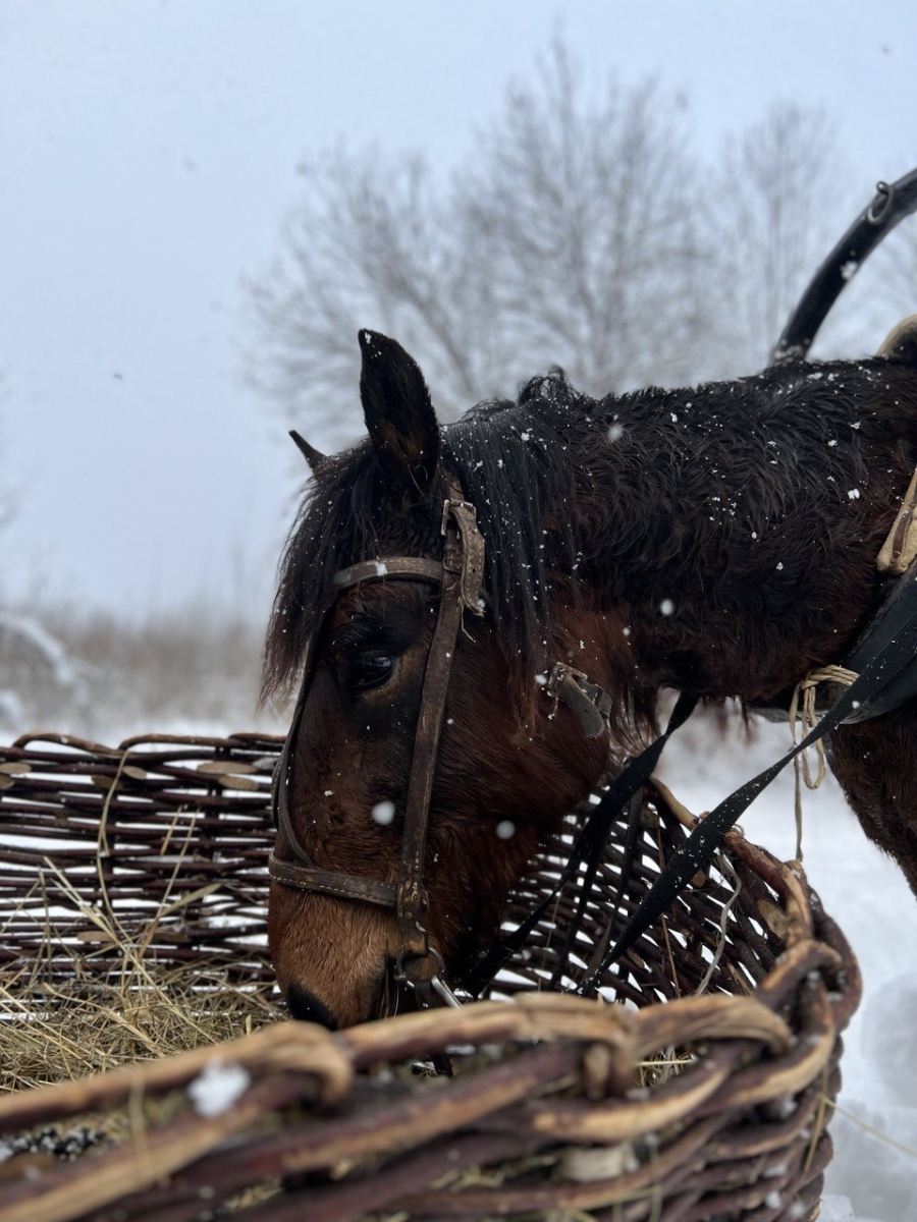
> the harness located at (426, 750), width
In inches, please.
~10.9 inches
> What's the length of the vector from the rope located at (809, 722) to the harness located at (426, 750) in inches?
~15.0 inches
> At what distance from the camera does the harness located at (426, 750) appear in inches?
~41.6 inches
